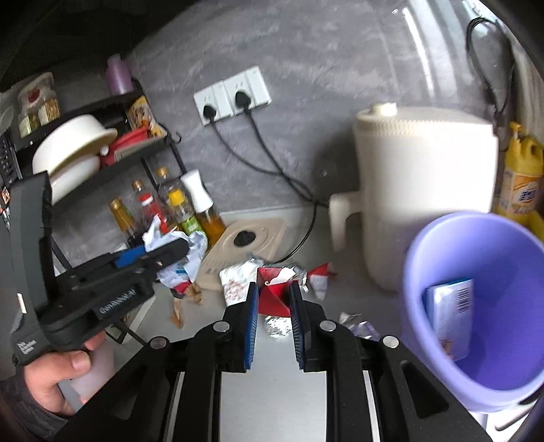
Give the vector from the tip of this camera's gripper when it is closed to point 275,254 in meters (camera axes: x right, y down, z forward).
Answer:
(0.006, 0.010, 0.326)

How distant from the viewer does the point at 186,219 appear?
1.655 feet

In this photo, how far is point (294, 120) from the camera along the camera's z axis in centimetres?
38.5

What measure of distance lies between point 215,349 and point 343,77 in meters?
0.436

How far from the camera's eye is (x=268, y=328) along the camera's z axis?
297mm

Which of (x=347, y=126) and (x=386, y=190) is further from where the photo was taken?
(x=347, y=126)

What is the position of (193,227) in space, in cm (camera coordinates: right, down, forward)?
(-20.3, -1.4, 51.4)

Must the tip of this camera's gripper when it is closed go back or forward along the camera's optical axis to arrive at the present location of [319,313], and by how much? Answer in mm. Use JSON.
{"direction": "back", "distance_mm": 40}

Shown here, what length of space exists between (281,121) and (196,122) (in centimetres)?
21.9

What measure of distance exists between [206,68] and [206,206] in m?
0.349

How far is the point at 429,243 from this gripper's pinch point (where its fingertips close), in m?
0.147

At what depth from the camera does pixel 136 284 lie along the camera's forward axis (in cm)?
10.2

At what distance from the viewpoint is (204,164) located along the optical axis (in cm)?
51.4

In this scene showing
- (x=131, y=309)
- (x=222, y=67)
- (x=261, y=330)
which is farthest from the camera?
(x=222, y=67)

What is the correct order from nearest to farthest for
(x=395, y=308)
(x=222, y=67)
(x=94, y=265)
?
(x=94, y=265), (x=395, y=308), (x=222, y=67)

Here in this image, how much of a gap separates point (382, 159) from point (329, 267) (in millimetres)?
238

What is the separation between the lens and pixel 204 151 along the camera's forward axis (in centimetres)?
49.0

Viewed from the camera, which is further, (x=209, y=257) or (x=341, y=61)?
(x=209, y=257)

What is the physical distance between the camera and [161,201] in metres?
0.523

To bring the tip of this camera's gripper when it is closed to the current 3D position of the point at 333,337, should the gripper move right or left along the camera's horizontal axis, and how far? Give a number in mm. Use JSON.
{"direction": "right", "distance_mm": 22}

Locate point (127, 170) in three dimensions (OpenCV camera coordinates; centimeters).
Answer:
(-44.0, -19.2, 50.7)

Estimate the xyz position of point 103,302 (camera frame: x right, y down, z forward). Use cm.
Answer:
(-9.0, 3.7, 8.0)

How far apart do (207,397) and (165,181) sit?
64.3 cm

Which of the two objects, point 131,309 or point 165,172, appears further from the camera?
point 165,172

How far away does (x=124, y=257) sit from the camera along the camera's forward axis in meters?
0.160

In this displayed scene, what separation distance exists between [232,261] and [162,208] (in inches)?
8.86

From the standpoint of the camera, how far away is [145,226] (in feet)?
1.506
